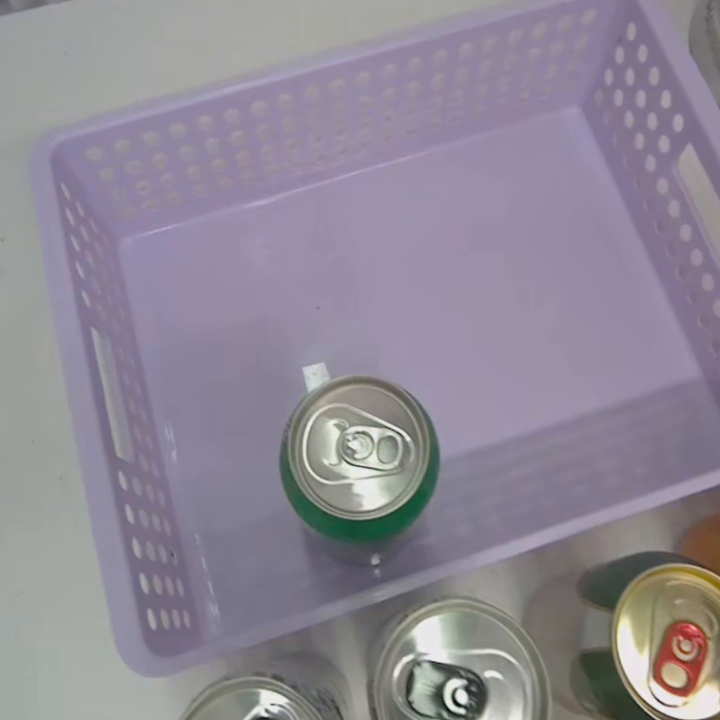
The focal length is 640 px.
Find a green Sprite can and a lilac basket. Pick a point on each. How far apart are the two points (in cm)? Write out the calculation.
Green Sprite can: at (359, 448), depth ≈ 24.8 cm
Lilac basket: at (467, 210), depth ≈ 40.3 cm
Offset across the image ≈ 15.0 cm
Depth offset = 40.3 - 24.8 = 15.5 cm
Total distance = √(offset across the image² + depth offset²) = √(15.0² + 15.5²) = 21.6 cm
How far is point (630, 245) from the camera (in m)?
0.394
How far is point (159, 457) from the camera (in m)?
0.349
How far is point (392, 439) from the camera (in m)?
0.250
